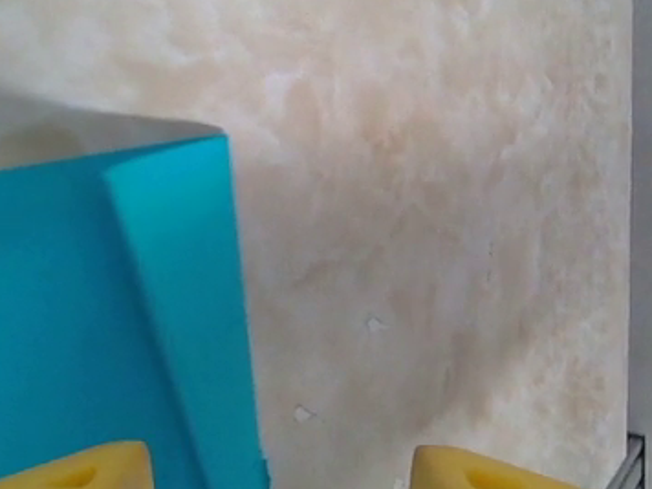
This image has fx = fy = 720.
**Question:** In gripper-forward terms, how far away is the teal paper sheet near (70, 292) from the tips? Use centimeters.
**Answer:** ~7.1cm

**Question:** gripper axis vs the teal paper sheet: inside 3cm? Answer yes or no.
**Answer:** no

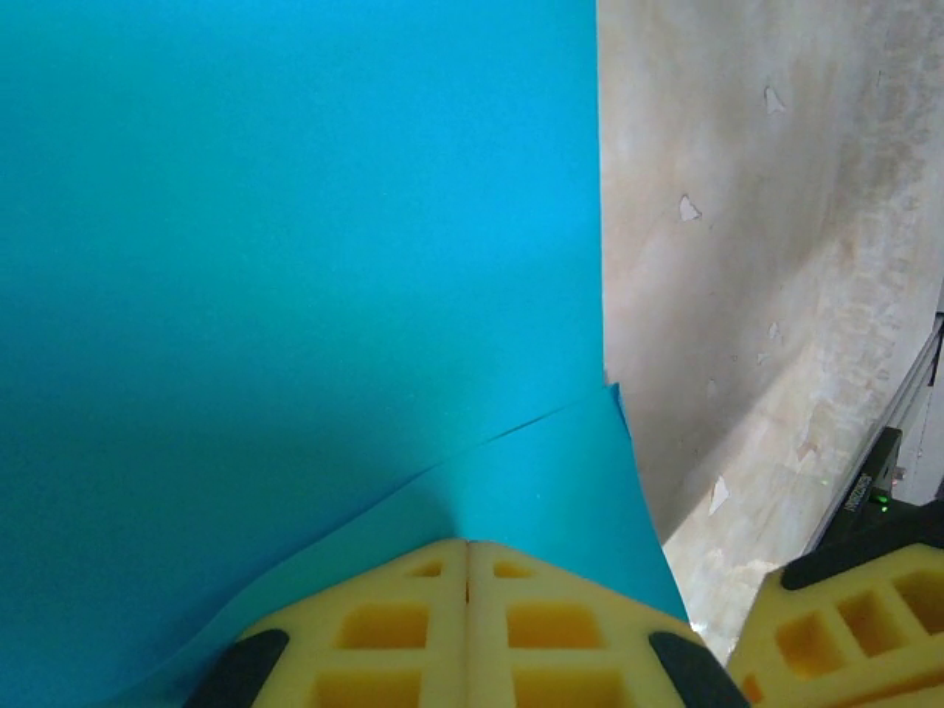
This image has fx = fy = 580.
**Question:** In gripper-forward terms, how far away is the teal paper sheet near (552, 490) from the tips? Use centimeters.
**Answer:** ~1.9cm

